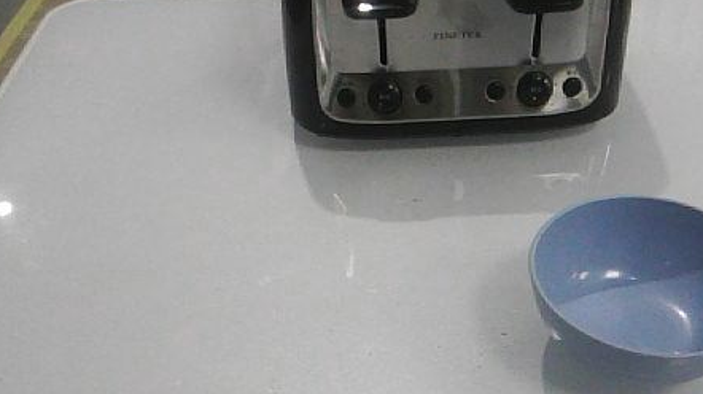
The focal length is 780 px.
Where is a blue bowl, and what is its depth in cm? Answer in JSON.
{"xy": [651, 288], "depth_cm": 50.1}
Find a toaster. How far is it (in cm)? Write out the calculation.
Pixel: (417, 35)
Endpoints: (283, 38), (624, 38)
Span in the image = 624 − 283 = 341 px
True span ≈ 25.9 cm
Depth = focal length × true span / span in the image = 780 × 25.9 / 341 = 59.2 cm
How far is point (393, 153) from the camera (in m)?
0.638
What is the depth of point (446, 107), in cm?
61.3
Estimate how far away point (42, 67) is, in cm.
75.7
